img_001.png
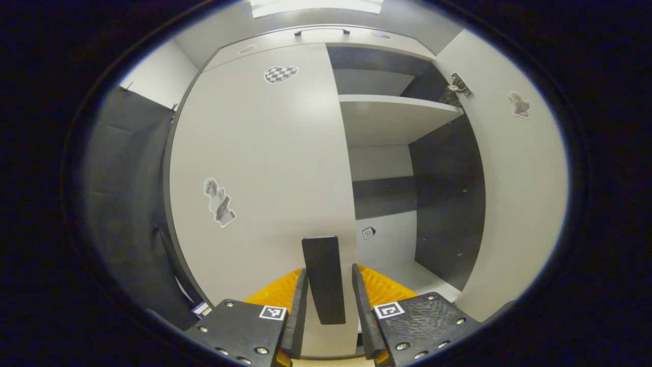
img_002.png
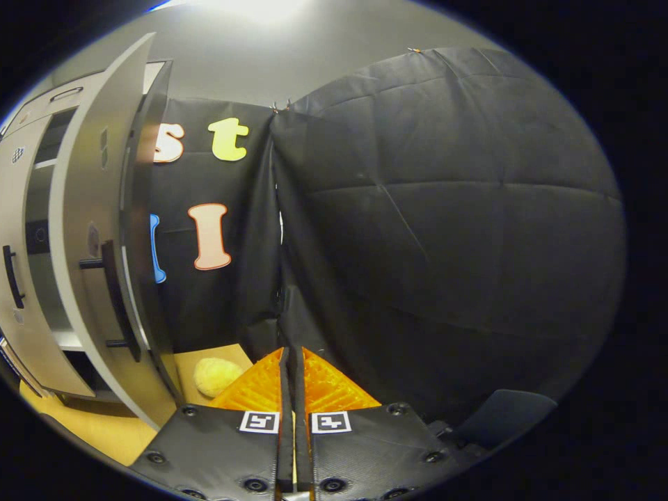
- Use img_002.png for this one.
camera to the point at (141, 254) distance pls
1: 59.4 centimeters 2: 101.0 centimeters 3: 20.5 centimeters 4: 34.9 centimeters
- 4
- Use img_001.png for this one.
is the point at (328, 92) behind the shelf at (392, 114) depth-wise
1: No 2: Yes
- 1
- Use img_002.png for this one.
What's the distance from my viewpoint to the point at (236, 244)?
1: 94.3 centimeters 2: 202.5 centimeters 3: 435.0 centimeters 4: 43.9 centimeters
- 1
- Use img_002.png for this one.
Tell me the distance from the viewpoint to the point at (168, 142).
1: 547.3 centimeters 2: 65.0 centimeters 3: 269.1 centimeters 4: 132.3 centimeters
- 2
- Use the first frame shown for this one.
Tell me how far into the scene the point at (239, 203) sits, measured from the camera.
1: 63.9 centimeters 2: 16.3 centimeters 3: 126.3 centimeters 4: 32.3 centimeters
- 2
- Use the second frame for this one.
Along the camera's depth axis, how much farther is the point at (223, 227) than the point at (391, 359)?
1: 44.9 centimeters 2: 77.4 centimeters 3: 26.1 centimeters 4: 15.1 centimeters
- 3
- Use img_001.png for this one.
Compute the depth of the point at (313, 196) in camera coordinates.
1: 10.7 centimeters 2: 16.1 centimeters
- 2
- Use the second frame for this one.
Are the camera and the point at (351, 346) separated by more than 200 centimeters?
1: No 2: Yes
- 1
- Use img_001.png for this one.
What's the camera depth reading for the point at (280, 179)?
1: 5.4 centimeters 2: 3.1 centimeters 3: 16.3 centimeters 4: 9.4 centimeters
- 3
